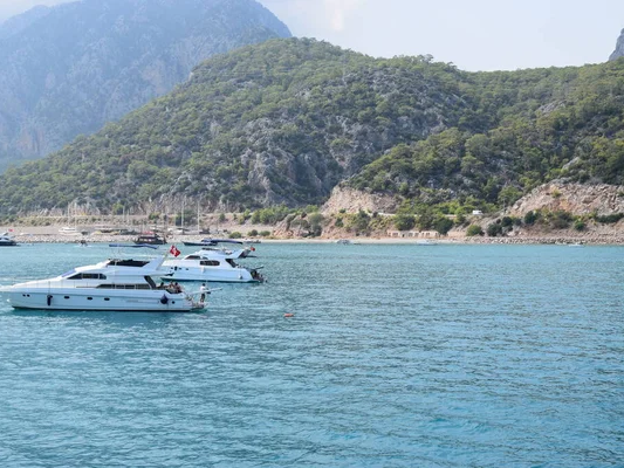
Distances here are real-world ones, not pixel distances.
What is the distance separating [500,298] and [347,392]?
37.2m

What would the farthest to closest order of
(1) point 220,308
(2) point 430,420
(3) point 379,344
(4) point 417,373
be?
(1) point 220,308
(3) point 379,344
(4) point 417,373
(2) point 430,420

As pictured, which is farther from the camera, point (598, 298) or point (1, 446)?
point (598, 298)

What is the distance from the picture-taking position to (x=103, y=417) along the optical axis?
94.9ft

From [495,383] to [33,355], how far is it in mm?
23696

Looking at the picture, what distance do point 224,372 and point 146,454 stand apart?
37.2 ft

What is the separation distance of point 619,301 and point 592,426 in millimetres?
39015

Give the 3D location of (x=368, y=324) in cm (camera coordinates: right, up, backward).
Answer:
(374, -605, -5183)

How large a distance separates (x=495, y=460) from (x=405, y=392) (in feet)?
27.0

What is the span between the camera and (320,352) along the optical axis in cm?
4160

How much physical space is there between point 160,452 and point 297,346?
18.5m

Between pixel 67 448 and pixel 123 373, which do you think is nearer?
pixel 67 448

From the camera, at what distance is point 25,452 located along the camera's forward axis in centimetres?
2501

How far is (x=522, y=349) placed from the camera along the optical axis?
4265 cm

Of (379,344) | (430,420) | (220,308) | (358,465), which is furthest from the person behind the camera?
(220,308)

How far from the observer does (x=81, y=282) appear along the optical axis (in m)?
57.1

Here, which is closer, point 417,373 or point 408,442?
point 408,442

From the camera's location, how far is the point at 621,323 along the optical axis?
170 ft

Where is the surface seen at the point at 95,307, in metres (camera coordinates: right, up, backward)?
(-15.85, -5.36, -56.64)

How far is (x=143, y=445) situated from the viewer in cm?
2585

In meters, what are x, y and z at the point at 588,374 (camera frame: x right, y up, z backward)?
(12.81, -6.54, -36.20)

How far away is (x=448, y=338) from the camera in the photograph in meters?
45.9

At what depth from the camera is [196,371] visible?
36620 mm
